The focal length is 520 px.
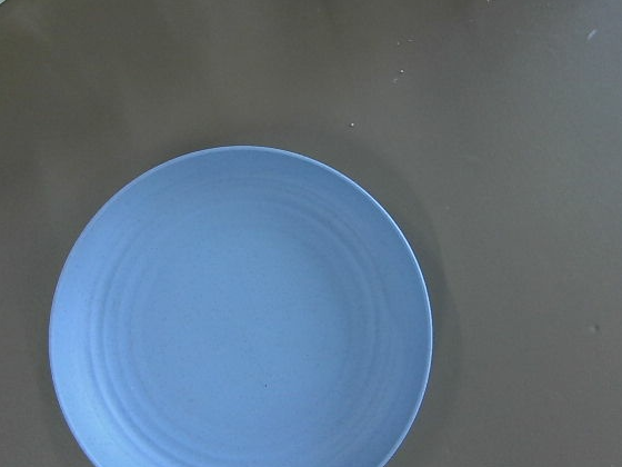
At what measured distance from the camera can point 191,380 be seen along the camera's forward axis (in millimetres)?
326

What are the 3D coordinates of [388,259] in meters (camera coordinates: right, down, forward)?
(0.049, 0.016, 0.325)

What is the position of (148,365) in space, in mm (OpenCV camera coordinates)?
(-102, 82, 326)

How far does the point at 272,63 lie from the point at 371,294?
0.164m

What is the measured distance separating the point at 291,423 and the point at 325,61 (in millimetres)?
233

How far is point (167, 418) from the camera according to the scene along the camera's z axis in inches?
12.69

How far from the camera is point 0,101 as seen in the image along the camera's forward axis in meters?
0.336

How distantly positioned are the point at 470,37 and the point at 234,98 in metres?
0.162

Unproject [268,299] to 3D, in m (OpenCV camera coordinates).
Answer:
(-0.027, 0.042, 0.330)

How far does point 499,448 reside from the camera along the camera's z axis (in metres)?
0.329

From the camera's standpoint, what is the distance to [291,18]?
1.120 feet

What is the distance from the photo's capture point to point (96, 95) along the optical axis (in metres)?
0.337

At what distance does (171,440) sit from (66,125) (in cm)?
21.1

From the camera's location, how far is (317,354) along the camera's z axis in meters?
0.328

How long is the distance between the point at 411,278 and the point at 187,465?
17.8cm

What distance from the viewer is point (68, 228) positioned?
334mm

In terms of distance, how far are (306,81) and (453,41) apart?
103 millimetres

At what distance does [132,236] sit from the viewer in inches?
12.75
